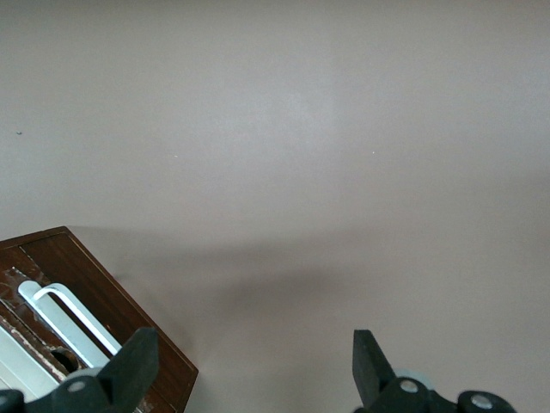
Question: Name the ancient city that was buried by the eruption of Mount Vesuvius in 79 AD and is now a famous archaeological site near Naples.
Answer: The city was Pompeii.

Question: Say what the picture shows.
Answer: A worn dark brown wooden piece with a white handle sits at the lower left against a plain greyish surface, with two black gripper fingers at the bottom edge.

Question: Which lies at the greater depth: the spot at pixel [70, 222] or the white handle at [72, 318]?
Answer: the spot at pixel [70, 222]

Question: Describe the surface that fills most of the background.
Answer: It is a plain, smooth, greyish-beige surface with soft shadows on it.

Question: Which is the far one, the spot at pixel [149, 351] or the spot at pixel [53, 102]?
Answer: the spot at pixel [53, 102]

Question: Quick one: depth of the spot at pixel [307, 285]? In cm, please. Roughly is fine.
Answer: 60 centimeters

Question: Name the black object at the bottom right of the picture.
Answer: A robot gripper finger

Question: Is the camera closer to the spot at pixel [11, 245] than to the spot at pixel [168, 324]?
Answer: yes

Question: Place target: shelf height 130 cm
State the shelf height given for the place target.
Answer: The shelf height is 130 cm.

